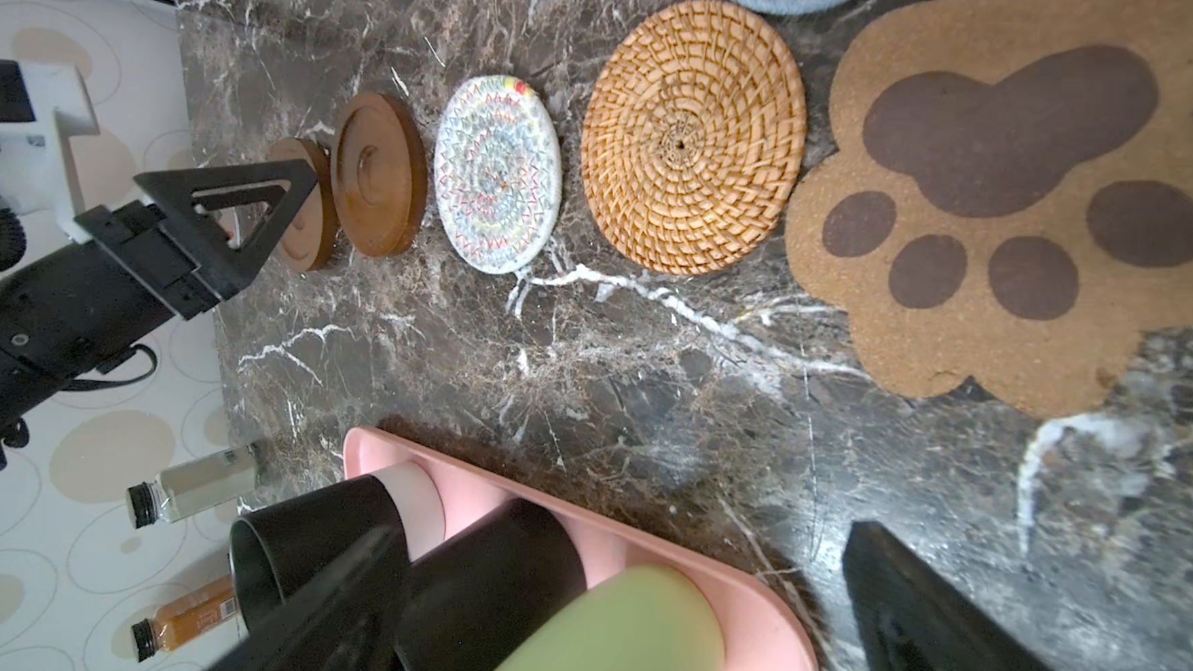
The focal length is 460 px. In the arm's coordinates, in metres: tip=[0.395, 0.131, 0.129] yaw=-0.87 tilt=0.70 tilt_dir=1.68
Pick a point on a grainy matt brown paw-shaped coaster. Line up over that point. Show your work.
Grainy matt brown paw-shaped coaster: at (1028, 217)
Where the gripper would land: (781, 396)
Offset right in the picture ≈ 0.072 m
Offset up in the picture ≈ 0.066 m
Picture right, in the arm's axes = (cos(yaw), sin(yaw)) = (cos(-0.87), sin(-0.87)) = (0.645, -0.764)
Picture up, in the arm's axes = (-sin(yaw), cos(yaw)) = (0.764, 0.645)
Move = offset right × picture right + offset up × picture up = 0.072 × (0.645, -0.764) + 0.066 × (0.764, 0.645) = (0.097, -0.012) m
Goal = tip + move = (0.395, 0.131) + (0.097, -0.012) = (0.492, 0.119) m
Distance to move = √(0.097² + (-0.012)²) = 0.098 m
Lined up to begin with (within 0.02 m)? 0.098 ≥ 0.02, so no
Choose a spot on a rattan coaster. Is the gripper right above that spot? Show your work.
Rattan coaster: at (692, 130)
Where the gripper would land: (781, 396)
Offset right in the picture ≈ -0.038 m
Offset up in the picture ≈ 0.104 m
Picture right, in the arm's axes = (cos(yaw), sin(yaw)) = (cos(-0.87), sin(-0.87)) = (0.645, -0.764)
Picture up, in the arm's axes = (-sin(yaw), cos(yaw)) = (0.764, 0.645)
Move = offset right × picture right + offset up × picture up = -0.038 × (0.645, -0.764) + 0.104 × (0.764, 0.645) = (0.055, 0.096) m
Goal = tip + move = (0.395, 0.131) + (0.055, 0.096) = (0.450, 0.227) m
Distance to move = √(0.055² + 0.096²) = 0.111 m
Lined up (within 0.02 m)? 0.111 ≥ 0.02, so no
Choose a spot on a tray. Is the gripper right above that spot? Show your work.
Tray: at (770, 650)
Where the gripper would land: (781, 396)
Offset right in the picture ≈ -0.001 m
Offset up in the picture ≈ -0.105 m
Picture right, in the arm's axes = (cos(yaw), sin(yaw)) = (cos(-0.87), sin(-0.87)) = (0.645, -0.764)
Picture up, in the arm's axes = (-sin(yaw), cos(yaw)) = (0.764, 0.645)
Move = offset right × picture right + offset up × picture up = -0.001 × (0.645, -0.764) + (-0.105) × (0.764, 0.645) = (-0.081, -0.067) m
Goal = tip + move = (0.395, 0.131) + (-0.081, -0.067) = (0.314, 0.064) m
Distance to move = √((-0.081)² + (-0.067)²) = 0.105 m
Lined up (within 0.02 m)? 0.105 ≥ 0.02, so no
